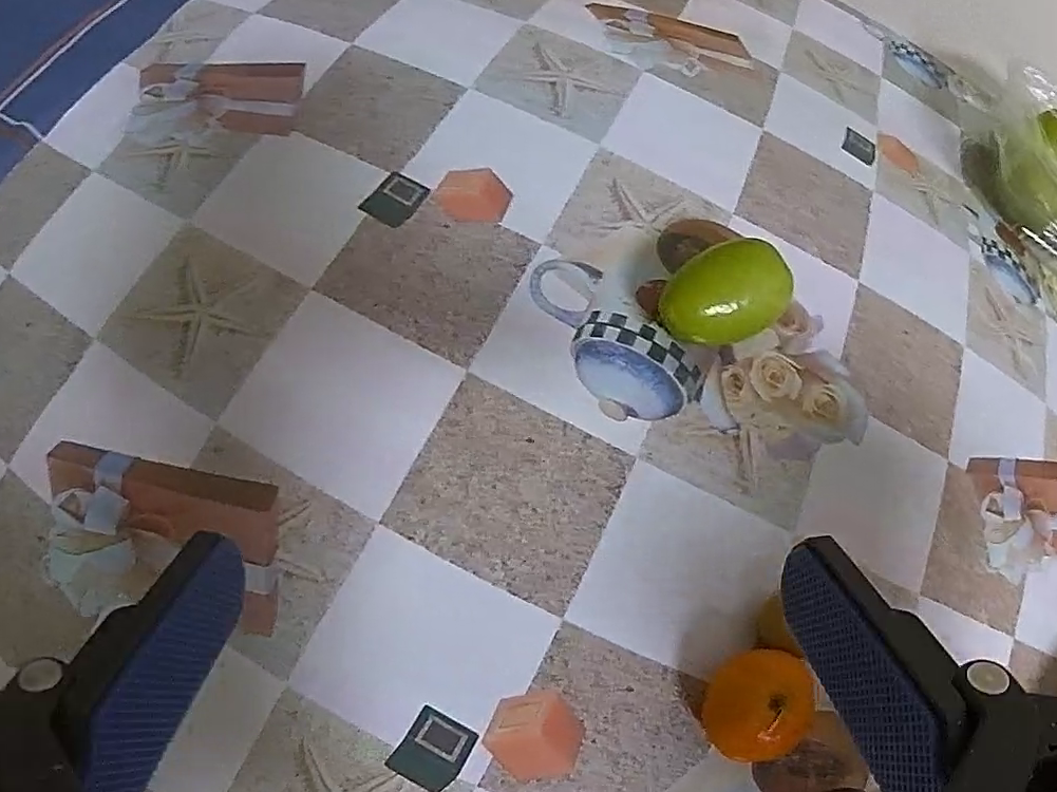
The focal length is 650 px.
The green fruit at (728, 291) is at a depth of 21.8 cm.
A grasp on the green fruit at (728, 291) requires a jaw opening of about 3.5 cm.
